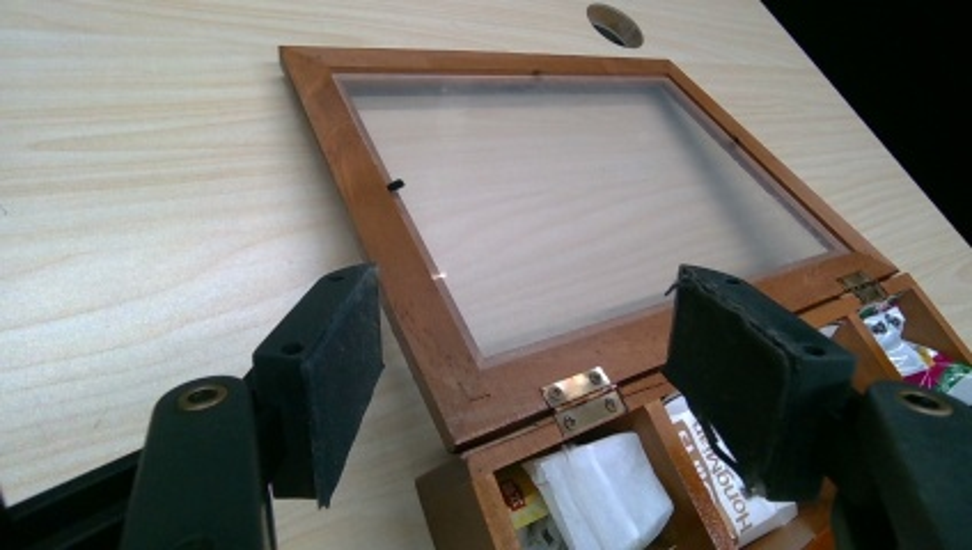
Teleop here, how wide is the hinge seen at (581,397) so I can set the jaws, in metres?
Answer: 0.015 metres.
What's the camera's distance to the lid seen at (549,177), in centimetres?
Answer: 26.6 centimetres.
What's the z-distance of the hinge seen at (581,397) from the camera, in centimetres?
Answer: 14.9 centimetres.
